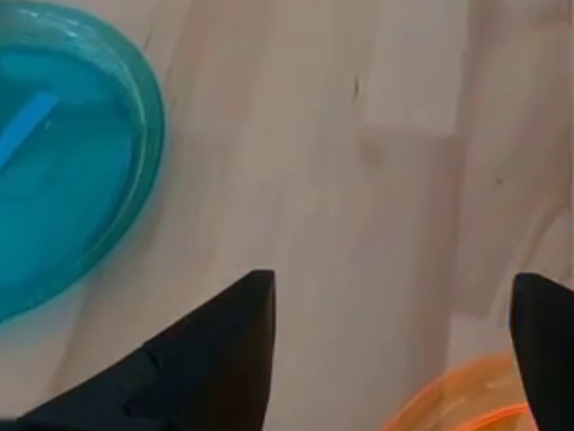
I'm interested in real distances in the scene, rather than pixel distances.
**I want to know how far the spot at x=213, y=319 is from the spot at x=273, y=78.**
around 211 millimeters

**distance from camera to the spot at x=445, y=344?**
around 226 millimeters

**please estimate depth for the spot at x=451, y=80**
around 278 millimeters

**I'd like the distance from the camera to the spot at x=383, y=281.**
around 238 millimeters

**For the spot at x=482, y=344 and the spot at x=273, y=78, whose distance to the camera is larger?**
the spot at x=273, y=78

**Range to the spot at x=515, y=6?**
around 296 millimeters

**What's the camera depth reading for the spot at x=213, y=319?**
around 86 millimeters

